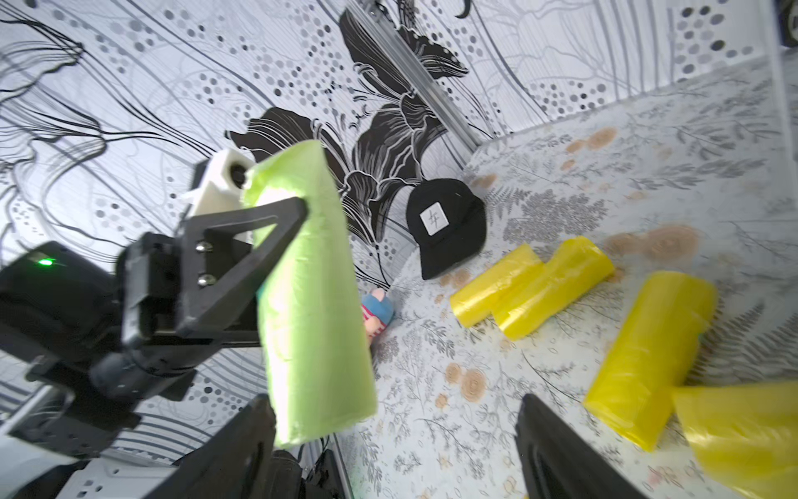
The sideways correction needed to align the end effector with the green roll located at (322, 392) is 0.033 meters to the left.
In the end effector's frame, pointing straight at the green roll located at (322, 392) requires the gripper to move down.
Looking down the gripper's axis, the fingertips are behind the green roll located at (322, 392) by 0.022 meters.
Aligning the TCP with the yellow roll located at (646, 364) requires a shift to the right.
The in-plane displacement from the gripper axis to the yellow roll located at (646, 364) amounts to 0.196 meters to the right and 0.085 meters down.
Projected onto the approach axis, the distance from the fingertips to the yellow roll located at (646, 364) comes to 0.097 meters.
